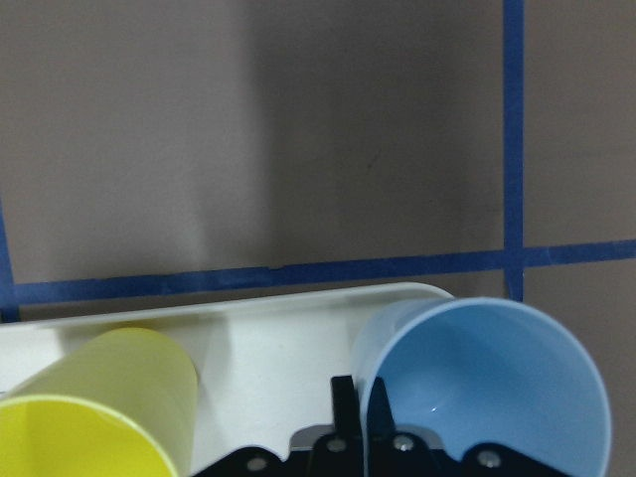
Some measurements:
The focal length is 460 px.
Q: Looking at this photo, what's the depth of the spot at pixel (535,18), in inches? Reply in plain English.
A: The spot at pixel (535,18) has a depth from the camera of 8.4 in.
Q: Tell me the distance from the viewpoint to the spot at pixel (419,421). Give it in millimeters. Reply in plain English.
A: Looking through the camera, the spot at pixel (419,421) is about 217 mm away.
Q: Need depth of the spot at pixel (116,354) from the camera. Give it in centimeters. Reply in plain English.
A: The spot at pixel (116,354) has a depth from the camera of 17.3 cm.
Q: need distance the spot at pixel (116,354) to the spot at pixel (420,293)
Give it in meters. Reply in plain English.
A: Straight-line distance, the spot at pixel (116,354) to the spot at pixel (420,293): 0.137 m.
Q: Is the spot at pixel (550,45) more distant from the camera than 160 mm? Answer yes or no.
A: Yes.
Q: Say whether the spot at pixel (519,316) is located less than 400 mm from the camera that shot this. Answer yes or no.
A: Yes.
